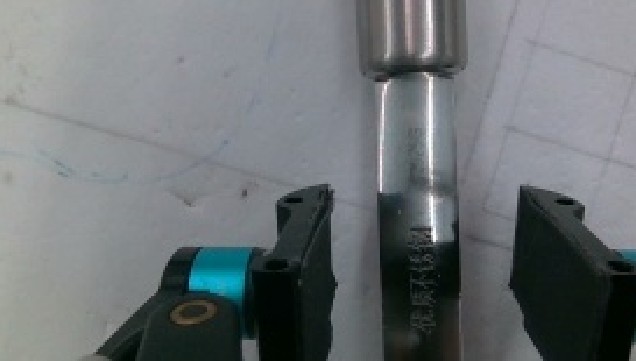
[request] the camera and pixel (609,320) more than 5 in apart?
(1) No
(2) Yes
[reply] (1) No
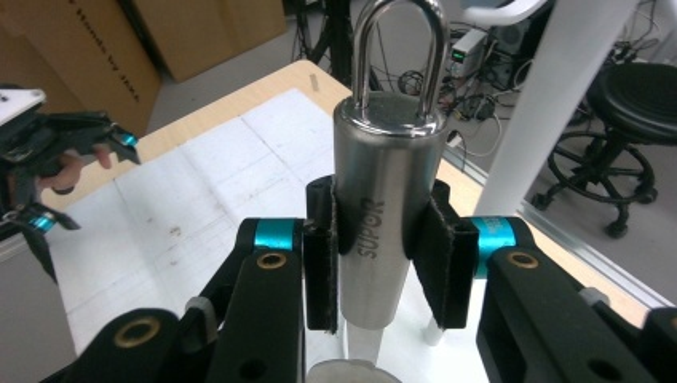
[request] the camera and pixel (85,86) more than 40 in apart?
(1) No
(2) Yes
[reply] (2) Yes
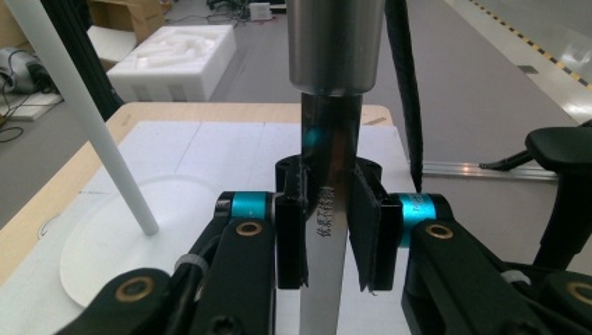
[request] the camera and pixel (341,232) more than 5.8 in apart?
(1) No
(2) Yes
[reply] (1) No
